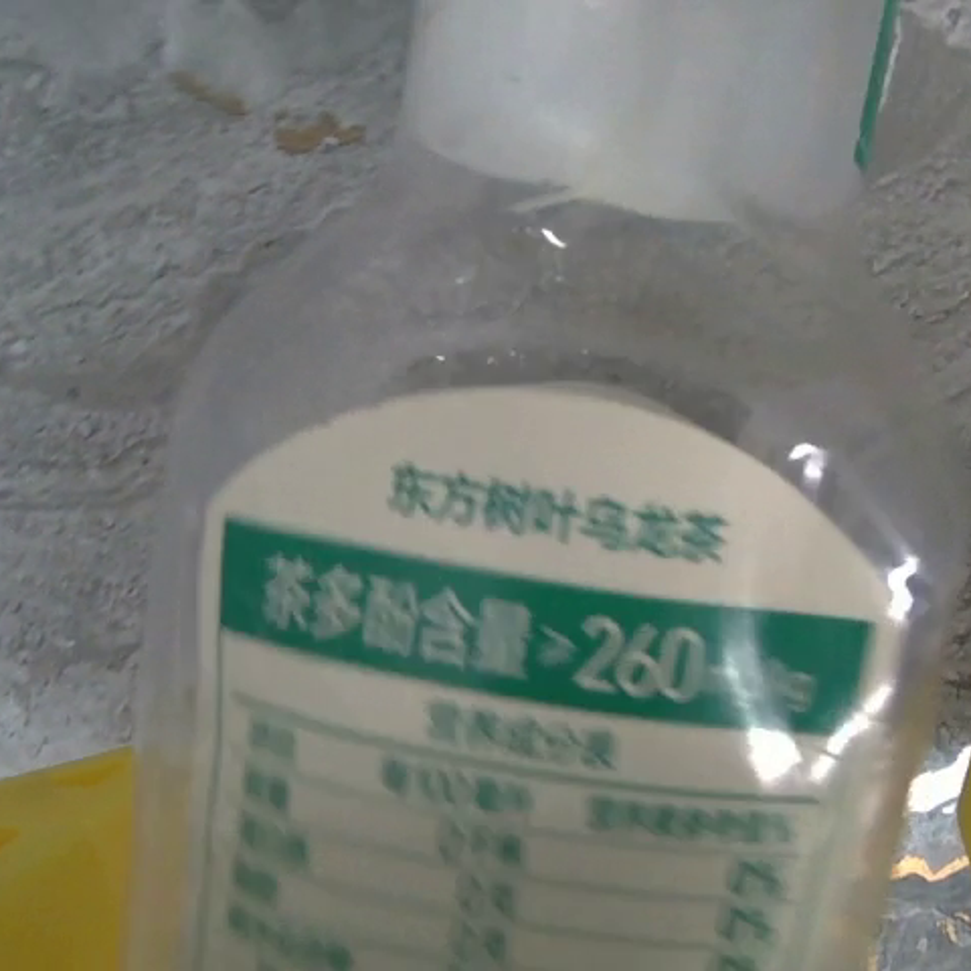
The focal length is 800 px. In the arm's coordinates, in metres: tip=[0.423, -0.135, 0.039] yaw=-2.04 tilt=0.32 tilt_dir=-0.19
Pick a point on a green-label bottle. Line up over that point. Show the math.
Green-label bottle: at (547, 607)
Going straight down, the gripper lands at: (602, 712)
Error right in the picture ≈ 0.002 m
Error up in the picture ≈ 0.034 m
Picture right, in the arm's axes = (cos(yaw), sin(yaw)) = (cos(-2.04), sin(-2.04)) = (-0.452, -0.892)
Picture up, in the arm's axes = (-sin(yaw), cos(yaw)) = (0.892, -0.452)
Move = error right × picture right + error up × picture up = 0.002 × (-0.452, -0.892) + 0.034 × (0.892, -0.452) = (0.029, -0.017) m
Goal = tip + move = (0.423, -0.135) + (0.029, -0.017) = (0.452, -0.152) m
Length of the move = √(0.029² + (-0.017)²) = 0.034 m
Already lined up (within 0.02 m)? 0.034 ≥ 0.02, so no
